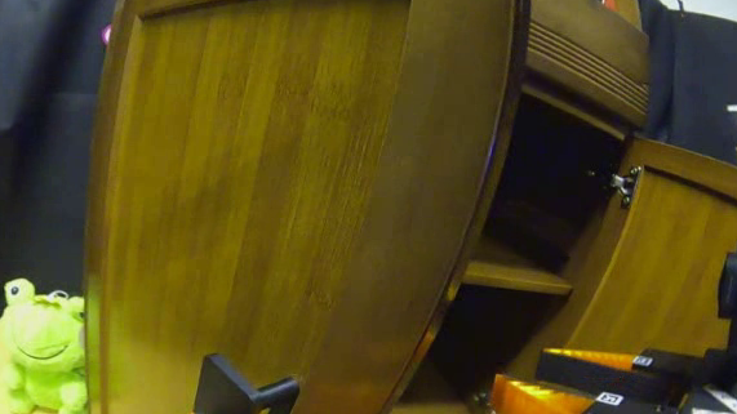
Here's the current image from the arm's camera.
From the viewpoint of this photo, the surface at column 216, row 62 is 5.5 in away.
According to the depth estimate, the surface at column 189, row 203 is 6.0 in from the camera.
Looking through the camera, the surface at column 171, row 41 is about 6.1 in away.
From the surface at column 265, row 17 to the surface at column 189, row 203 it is 3.4 in.
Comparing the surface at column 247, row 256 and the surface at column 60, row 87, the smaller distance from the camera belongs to the surface at column 247, row 256.
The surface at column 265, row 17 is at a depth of 4.8 in.
